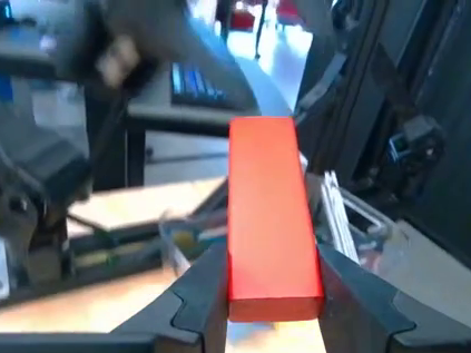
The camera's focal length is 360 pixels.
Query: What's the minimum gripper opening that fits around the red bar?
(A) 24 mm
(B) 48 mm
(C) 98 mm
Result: (A)
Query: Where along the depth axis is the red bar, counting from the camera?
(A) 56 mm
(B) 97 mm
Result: (B)
